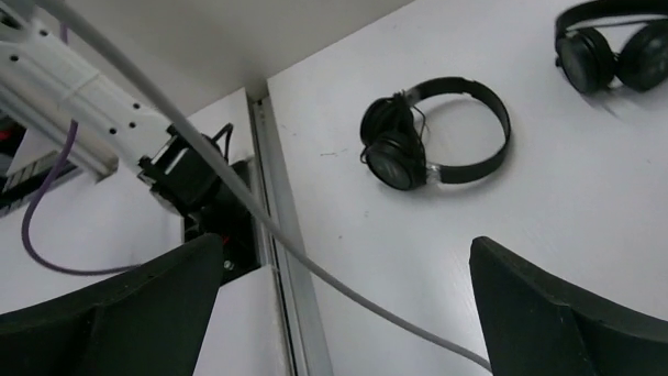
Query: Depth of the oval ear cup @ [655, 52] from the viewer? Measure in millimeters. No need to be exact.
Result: About 418 millimeters.
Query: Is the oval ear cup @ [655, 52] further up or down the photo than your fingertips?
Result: In the photo, the oval ear cup @ [655, 52] appears further up.
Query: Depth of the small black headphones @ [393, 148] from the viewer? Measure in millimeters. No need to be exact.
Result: About 461 millimeters.
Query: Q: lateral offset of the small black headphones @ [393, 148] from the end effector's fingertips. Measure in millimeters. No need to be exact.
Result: It's 39 millimeters to the right.
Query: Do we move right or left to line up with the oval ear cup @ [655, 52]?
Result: The answer is right.
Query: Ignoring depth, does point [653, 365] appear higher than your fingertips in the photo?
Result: No.
